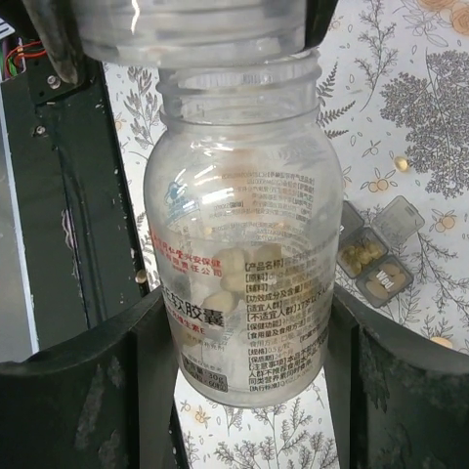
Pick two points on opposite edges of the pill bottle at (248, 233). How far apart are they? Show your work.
Real span ≈ 4.7 cm
Edges: (154, 245), (339, 222)
Span in pixels = √((339 − 154)² + (245 − 222)²) = 186 px
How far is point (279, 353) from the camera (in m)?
0.100
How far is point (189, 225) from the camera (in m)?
0.084
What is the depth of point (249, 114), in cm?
7.4
